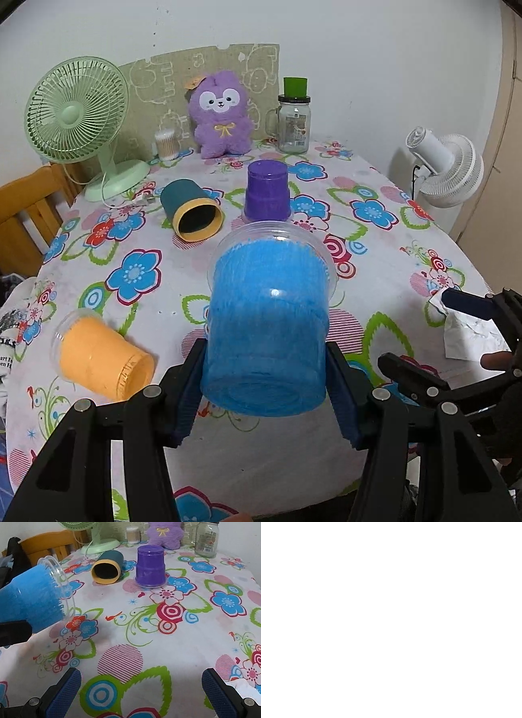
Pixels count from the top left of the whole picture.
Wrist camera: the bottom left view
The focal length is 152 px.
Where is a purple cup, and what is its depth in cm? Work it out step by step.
Position in the image: (151, 567)
Opposite edges: (135, 566), (165, 566)
Apparent size = 165 − 135 = 30 px
Actual size ≈ 5.9 cm
Distance from the camera = focal length × actual size / apparent size = 152 × 5.9 / 30 = 29.9 cm
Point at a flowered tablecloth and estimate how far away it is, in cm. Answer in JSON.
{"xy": [167, 650], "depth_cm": 19.8}
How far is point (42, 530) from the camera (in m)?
0.64
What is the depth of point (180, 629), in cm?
22.3
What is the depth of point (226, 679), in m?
0.16
